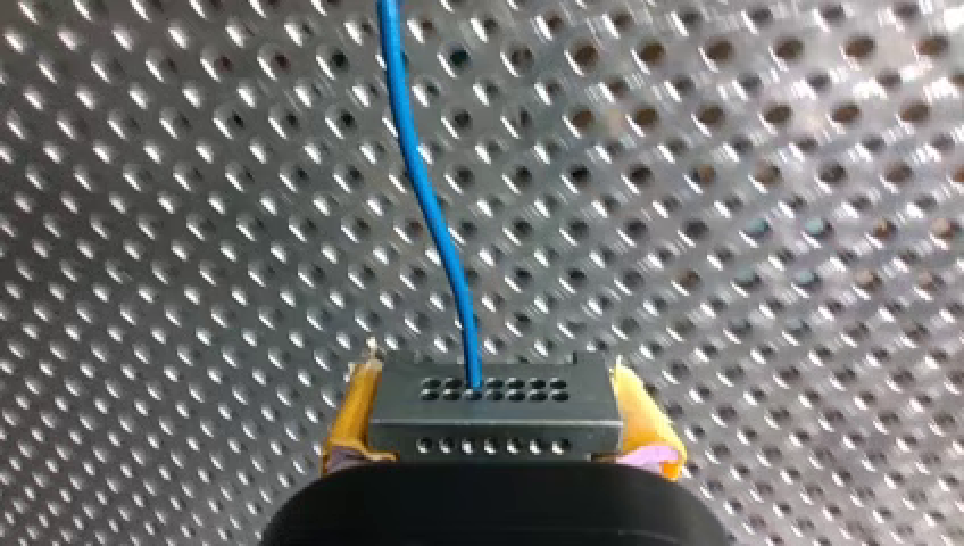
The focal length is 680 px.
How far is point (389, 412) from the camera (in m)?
0.111
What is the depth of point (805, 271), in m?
0.238
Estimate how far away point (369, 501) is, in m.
0.080
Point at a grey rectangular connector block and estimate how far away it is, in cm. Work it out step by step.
Location: (539, 415)
Endpoints: (376, 407), (617, 407)
Apparent span = 617 − 376 = 241 px
Actual span ≈ 3.9 cm
Depth = focal length × actual span / apparent span = 680 × 3.9 / 241 = 11.0 cm
